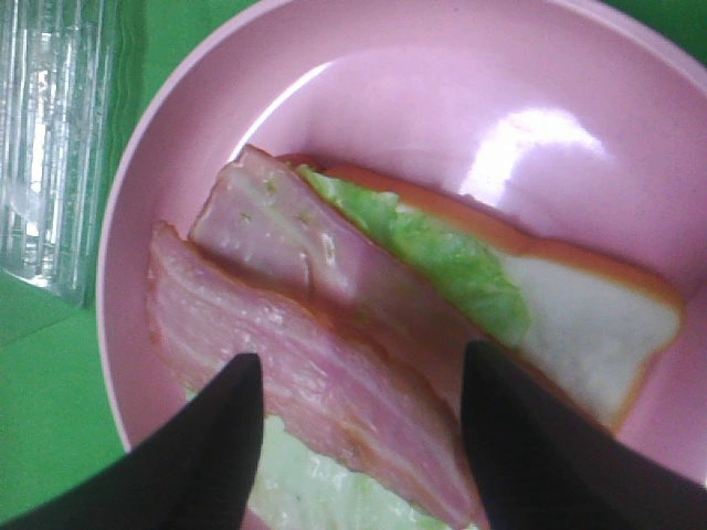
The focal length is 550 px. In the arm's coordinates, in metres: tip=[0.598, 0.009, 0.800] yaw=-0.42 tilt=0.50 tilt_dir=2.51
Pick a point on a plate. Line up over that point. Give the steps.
Plate: pixel (556, 113)
Going straight down, the gripper lands at: (396, 346)
Gap right in the image ≈ 0.029 m
Gap up in the image ≈ 0.058 m
Image right, in the arm's axes = (cos(yaw), sin(yaw)) = (cos(-0.42), sin(-0.42)) = (0.913, -0.408)
Image up, in the arm's axes = (-sin(yaw), cos(yaw)) = (0.408, 0.913)
Move = gap right · image right + gap up · image up = 0.029 · (0.913, -0.408) + 0.058 · (0.408, 0.913) = (0.050, 0.041) m
Goal = tip + move = (0.598, 0.009) + (0.050, 0.041) = (0.648, 0.050) m
Distance to move = √(0.050² + 0.041²) = 0.065 m
Lined up to begin with (within 0.02 m)? 0.065 ≥ 0.02, so no
